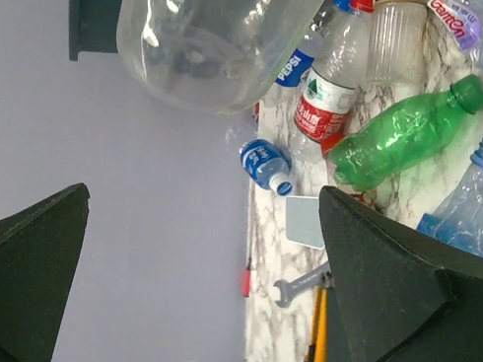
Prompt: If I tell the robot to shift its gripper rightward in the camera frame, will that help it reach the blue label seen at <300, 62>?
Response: yes

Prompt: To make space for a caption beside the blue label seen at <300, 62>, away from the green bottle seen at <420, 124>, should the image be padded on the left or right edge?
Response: left

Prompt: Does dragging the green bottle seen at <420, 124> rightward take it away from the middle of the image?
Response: yes

